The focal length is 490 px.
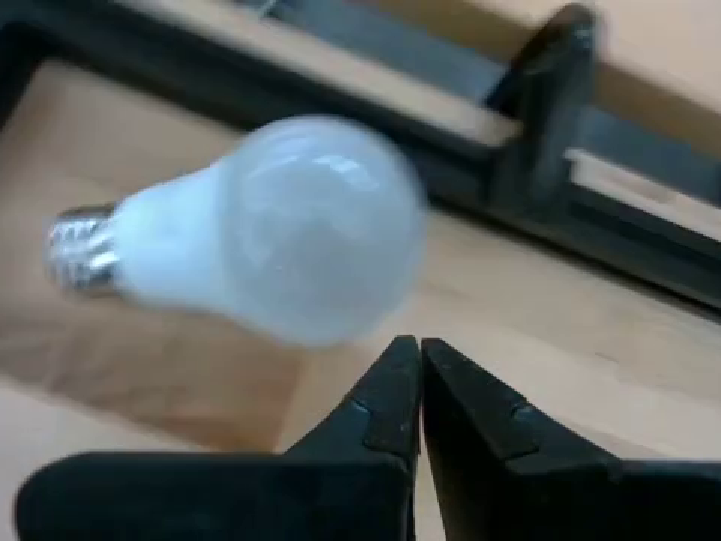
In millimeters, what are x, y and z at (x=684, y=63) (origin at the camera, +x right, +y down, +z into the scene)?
(118, -76, 177)

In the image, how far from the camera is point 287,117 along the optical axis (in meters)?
0.14

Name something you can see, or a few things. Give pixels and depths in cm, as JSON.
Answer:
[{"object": "lightbulb", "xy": [274, 226], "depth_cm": 10.2}]

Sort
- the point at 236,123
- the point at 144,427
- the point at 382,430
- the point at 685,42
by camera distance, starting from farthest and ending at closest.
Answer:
1. the point at 685,42
2. the point at 236,123
3. the point at 144,427
4. the point at 382,430

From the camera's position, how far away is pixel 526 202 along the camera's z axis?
0.14m

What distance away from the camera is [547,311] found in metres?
0.16

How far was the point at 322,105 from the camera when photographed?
14.6 centimetres

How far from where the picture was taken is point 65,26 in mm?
138

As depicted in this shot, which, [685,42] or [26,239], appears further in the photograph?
[685,42]

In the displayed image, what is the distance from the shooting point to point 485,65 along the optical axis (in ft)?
0.60

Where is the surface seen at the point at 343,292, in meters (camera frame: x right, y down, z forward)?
(-0.004, 0.005, 0.107)

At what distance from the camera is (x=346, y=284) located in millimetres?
107

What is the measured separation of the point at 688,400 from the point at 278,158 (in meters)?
0.15

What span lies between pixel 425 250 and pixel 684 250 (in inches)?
3.33

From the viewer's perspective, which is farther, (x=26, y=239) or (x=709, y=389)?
(x=709, y=389)

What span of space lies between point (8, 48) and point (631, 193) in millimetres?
196

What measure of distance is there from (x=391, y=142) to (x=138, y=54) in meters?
0.08

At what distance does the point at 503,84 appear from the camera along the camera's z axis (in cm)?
17.3
